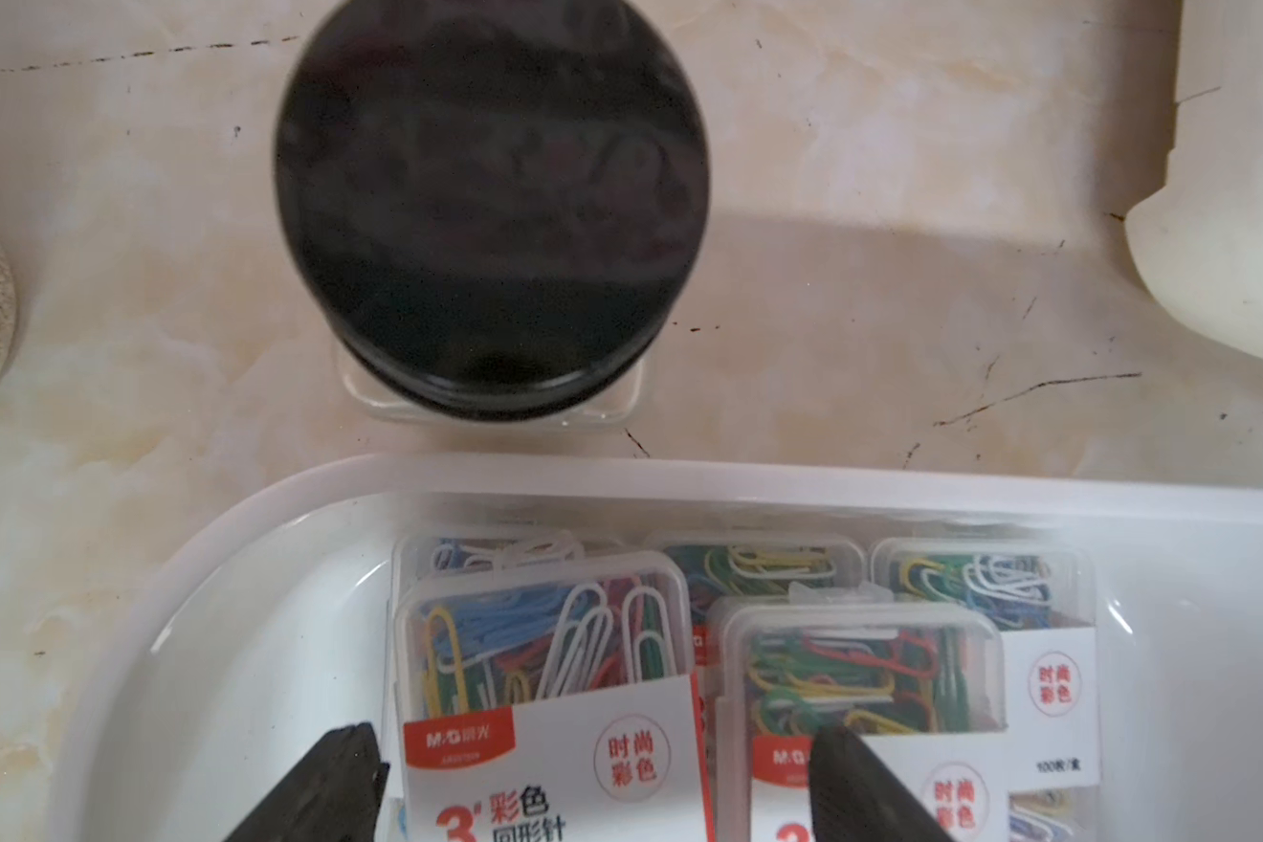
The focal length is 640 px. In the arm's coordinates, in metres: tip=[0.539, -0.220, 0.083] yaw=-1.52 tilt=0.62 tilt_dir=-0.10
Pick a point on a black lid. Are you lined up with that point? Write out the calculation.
Black lid: at (493, 146)
Spot straight below the gripper: (573, 753)
Offset right in the picture ≈ -0.012 m
Offset up in the picture ≈ 0.068 m
Picture right, in the arm's axes = (cos(yaw), sin(yaw)) = (cos(-1.52), sin(-1.52)) = (0.051, -0.999)
Picture up, in the arm's axes = (-sin(yaw), cos(yaw)) = (0.999, 0.051)
Move = offset right × picture right + offset up × picture up = -0.012 × (0.051, -0.999) + 0.068 × (0.999, 0.051) = (0.067, 0.015) m
Target = tip + move = (0.539, -0.220) + (0.067, 0.015) = (0.606, -0.205) m
Distance to move = √(0.067² + 0.015²) = 0.069 m
Lined up (within 0.02 m)? 0.069 ≥ 0.02, so no
